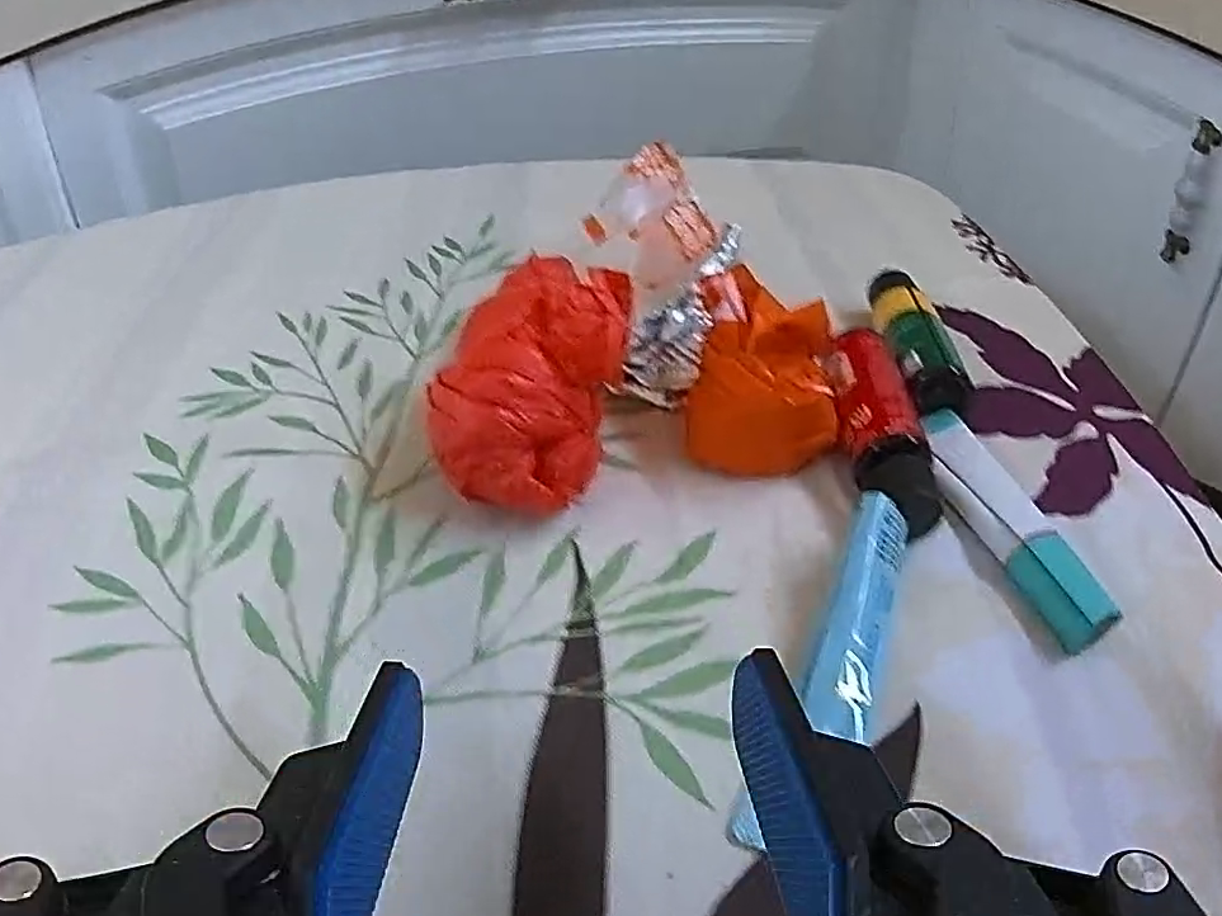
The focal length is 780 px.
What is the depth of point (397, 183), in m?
0.391
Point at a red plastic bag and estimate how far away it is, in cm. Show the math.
Location: (512, 416)
Edge pixels: (449, 363), (601, 398)
Apparent size = √((601 - 449)² + (398 - 363)²) = 156 px
Actual size ≈ 4.0 cm
Depth = focal length × actual size / apparent size = 780 × 4.0 / 156 = 20.0 cm
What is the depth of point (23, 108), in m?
0.439
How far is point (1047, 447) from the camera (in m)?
0.217
